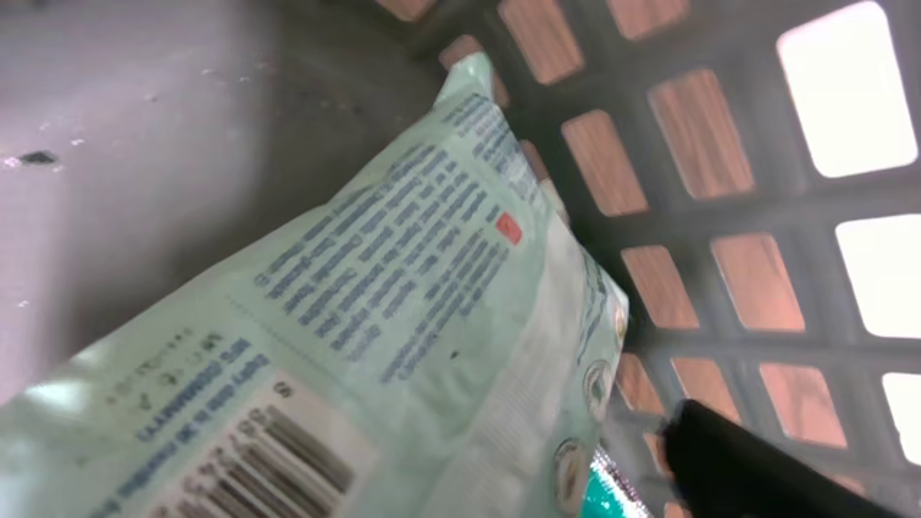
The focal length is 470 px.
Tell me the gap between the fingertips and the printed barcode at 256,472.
4.3cm
